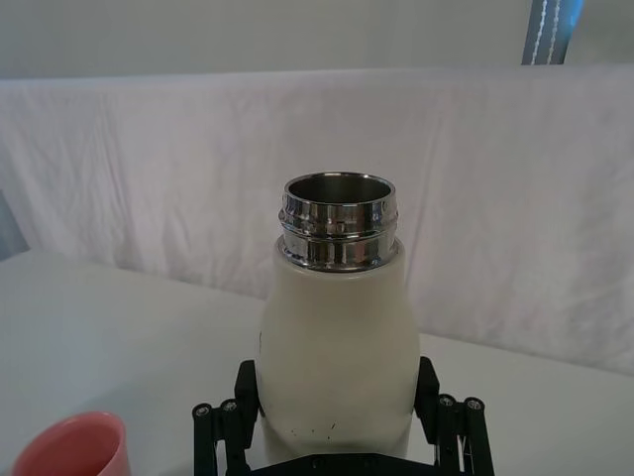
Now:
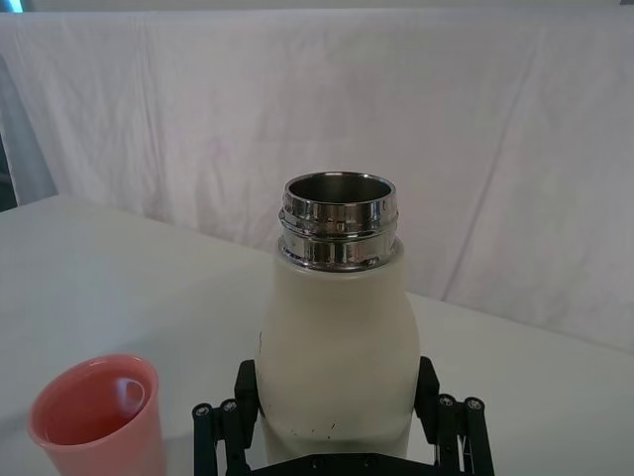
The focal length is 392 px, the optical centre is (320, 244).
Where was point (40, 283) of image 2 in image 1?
[14, 344]
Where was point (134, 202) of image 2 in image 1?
[104, 252]
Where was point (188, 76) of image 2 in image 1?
[147, 135]
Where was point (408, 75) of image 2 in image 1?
[342, 128]
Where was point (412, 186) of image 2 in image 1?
hidden
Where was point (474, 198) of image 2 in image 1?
[411, 231]
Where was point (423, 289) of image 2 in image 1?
hidden
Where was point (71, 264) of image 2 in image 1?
[45, 321]
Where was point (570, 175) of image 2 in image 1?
[489, 206]
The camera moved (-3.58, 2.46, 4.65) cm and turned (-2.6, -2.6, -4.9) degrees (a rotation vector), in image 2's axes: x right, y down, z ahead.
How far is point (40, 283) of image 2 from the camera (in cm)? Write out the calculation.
Match in image 1: (14, 344)
Lens distortion: small
With the camera's turn undone = (14, 344) rotated by (2.6, 2.6, 4.9) degrees = (38, 298)
Shift in y = 298 - 283 = 15 px
Pixels from centre = 298 - 244 = 54 px
Depth = (focal length * move down - pixels from centre * move ahead) / shift = (392 * 2.46 - 54 * 4.65) / 15 = (964.32 - 251.1) / 15 = 713.22 / 15 = 47.5 cm
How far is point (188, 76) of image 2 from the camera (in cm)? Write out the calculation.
Match in image 1: (147, 135)
Lens distortion: small
With the camera's turn undone = (147, 135) rotated by (2.6, 2.6, 4.9) degrees = (176, 104)
Shift in y = 104 - 76 = 28 px
Pixels from centre = 104 - 244 = -140 px
Depth = (focal length * move down - pixels from centre * move ahead) / shift = (392 * 2.46 - (-140) * 4.65) / 28 = (964.32 - (-651)) / 28 = 1615.32 / 28 = 57.7 cm
